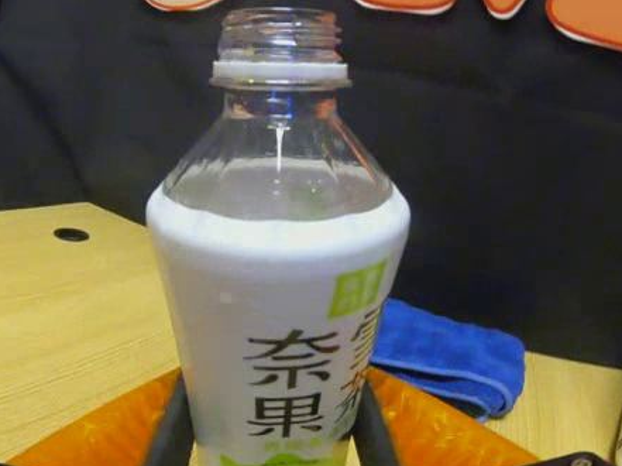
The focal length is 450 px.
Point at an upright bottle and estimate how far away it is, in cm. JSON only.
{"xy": [275, 322], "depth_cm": 8.0}
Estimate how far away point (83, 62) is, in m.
0.658
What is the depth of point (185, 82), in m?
0.571
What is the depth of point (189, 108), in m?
0.576
